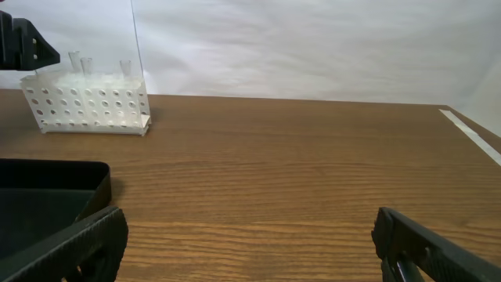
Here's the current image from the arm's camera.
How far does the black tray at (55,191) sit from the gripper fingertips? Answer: ~13.5 inches
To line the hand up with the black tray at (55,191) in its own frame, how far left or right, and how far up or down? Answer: left 10.1 inches, down 5.4 inches
